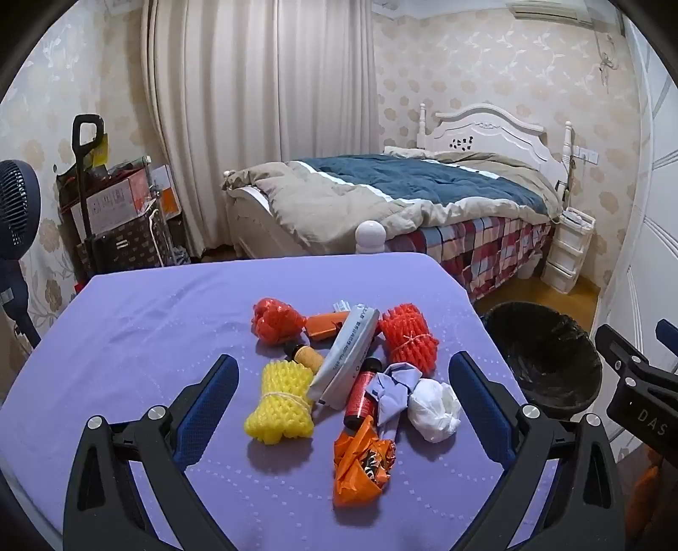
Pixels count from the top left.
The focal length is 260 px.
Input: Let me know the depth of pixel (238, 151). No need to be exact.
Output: Its depth is about 6ft.
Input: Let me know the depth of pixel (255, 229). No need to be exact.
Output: Its depth is about 4ft.
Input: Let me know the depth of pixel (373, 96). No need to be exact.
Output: Its depth is about 7ft.
